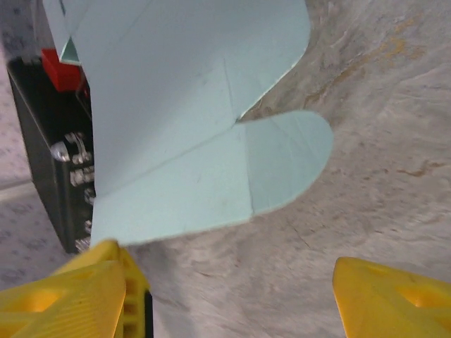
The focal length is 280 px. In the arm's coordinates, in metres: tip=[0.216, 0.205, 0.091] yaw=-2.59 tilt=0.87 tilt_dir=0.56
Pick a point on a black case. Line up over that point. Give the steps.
Black case: pixel (49, 155)
Going straight down, the gripper lands at: (344, 195)
Error right in the image ≈ -0.332 m
Error up in the image ≈ -0.053 m (measured parallel to the ground, though from here the point appears above the landing spot)
Image right, in the arm's axes = (cos(yaw), sin(yaw)) = (cos(-2.59), sin(-2.59)) = (-0.852, -0.524)
Image up, in the arm's axes = (-sin(yaw), cos(yaw)) = (0.524, -0.852)
Move = error right * image right + error up * image up = -0.332 * (-0.852, -0.524) + (-0.053) * (0.524, -0.852) = (0.255, 0.219) m
New position = tip + move = (0.216, 0.205) + (0.255, 0.219) = (0.471, 0.424) m
Length of the move = sqrt(0.255^2 + 0.219^2) = 0.336 m
Lined up already (within 0.02 m)? 0.336 >= 0.02, so no
